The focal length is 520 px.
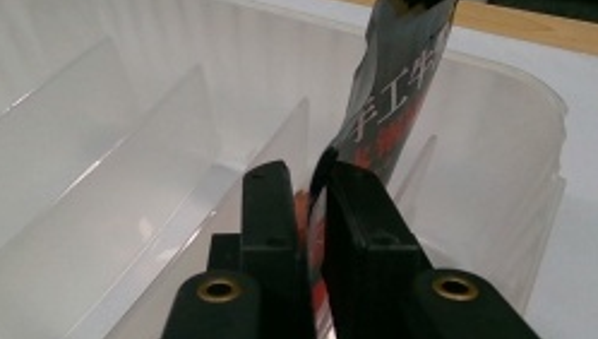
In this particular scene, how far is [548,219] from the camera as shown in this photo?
5.07 inches

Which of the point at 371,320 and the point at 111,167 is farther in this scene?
the point at 111,167

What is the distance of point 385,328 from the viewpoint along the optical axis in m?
0.077

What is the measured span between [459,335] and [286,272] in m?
0.025

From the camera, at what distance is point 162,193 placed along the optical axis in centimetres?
23.3

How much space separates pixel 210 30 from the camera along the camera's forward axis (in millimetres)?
220

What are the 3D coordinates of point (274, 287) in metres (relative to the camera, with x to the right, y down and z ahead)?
(-0.004, 0.017, 0.076)

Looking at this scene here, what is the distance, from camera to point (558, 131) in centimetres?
15.3

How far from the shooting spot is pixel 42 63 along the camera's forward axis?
243 mm

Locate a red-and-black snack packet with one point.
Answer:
[404,61]

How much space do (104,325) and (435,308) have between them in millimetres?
180

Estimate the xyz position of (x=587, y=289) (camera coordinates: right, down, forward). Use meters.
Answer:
(0.118, 0.049, 0.222)

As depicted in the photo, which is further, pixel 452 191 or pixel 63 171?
pixel 63 171

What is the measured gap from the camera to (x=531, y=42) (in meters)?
0.360

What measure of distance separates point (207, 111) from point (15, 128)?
83mm

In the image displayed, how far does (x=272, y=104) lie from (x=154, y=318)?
0.112m

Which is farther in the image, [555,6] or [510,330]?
[555,6]

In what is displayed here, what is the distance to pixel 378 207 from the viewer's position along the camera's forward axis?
85 mm
